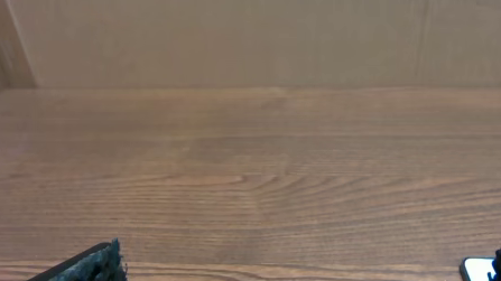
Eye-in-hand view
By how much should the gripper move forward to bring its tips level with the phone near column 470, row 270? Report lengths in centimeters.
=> 13.3 centimeters.
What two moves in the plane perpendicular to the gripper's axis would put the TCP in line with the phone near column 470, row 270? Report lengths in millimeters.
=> 132 millimeters right / 143 millimeters down.
